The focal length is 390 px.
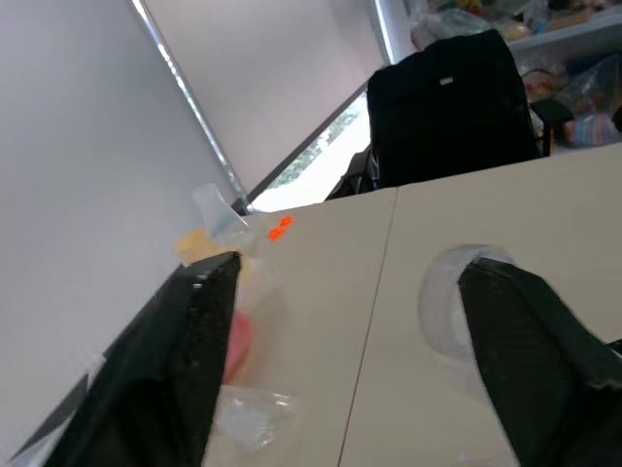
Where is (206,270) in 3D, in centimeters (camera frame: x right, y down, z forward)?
(-2.3, 0.8, 8.4)

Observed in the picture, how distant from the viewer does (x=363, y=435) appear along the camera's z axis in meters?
0.346

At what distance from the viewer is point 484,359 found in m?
0.088

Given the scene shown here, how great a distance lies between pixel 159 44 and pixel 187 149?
0.248m

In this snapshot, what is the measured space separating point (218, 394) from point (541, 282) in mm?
72

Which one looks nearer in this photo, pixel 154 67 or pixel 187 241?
pixel 187 241

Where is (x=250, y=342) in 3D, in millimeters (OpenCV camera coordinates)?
(-77, 139, 490)

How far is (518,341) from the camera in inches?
2.91

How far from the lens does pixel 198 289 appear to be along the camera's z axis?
0.075 meters

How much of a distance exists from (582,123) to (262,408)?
5.230 ft

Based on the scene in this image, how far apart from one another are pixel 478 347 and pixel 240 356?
410mm

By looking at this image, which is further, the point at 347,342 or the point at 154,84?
the point at 154,84

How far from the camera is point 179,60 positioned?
92.3 cm

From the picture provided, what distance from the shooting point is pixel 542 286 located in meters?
0.078

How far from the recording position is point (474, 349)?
93 millimetres

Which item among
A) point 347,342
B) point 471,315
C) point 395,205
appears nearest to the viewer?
point 471,315

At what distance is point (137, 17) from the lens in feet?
2.766

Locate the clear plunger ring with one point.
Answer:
[443,302]
